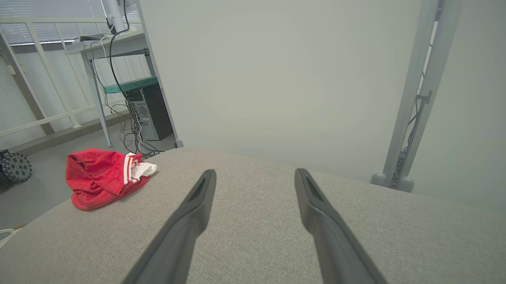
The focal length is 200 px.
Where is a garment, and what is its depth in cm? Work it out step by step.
Pixel: (104, 177)
Edge pixels: (99, 149), (114, 201)
Span in the image = sqrt((114 - 99)^2 + (201 - 149)^2) = 54 px
Real span ≈ 11.6 cm
Distance = focal length * real span / span in the image = 200 * 11.6 / 54 = 43.0 cm
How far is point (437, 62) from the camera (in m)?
0.45
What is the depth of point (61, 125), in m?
2.19
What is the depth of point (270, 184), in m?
0.41
